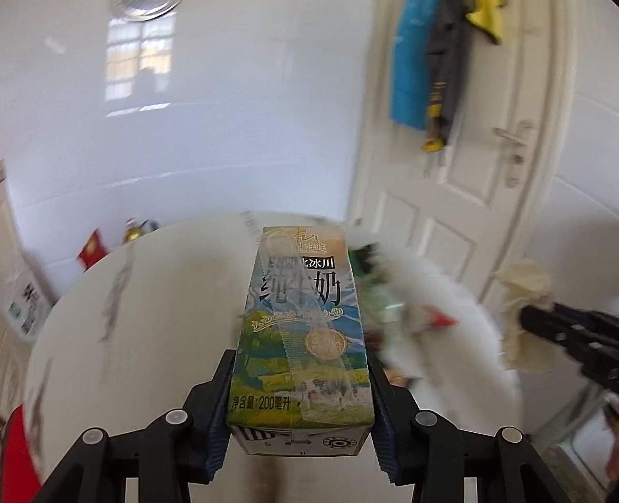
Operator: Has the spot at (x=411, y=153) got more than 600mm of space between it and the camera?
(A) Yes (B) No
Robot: A
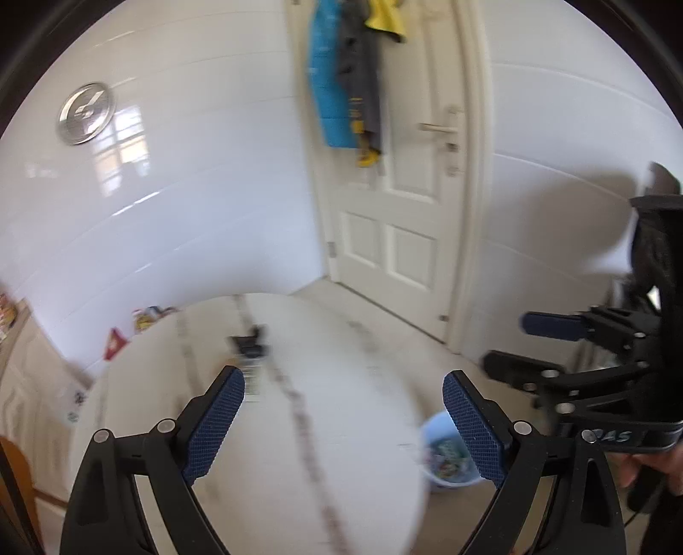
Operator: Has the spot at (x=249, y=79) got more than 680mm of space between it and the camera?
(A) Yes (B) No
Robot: A
